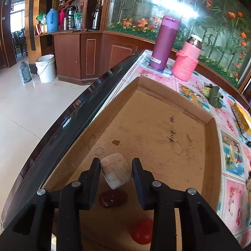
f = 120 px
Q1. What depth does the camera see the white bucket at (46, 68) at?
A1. 121.7 centimetres

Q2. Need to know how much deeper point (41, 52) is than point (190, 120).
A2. 94.0 centimetres

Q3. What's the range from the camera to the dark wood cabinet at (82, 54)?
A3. 112.6 centimetres

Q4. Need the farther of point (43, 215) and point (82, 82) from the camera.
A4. point (82, 82)

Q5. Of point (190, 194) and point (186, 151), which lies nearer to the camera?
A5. point (190, 194)

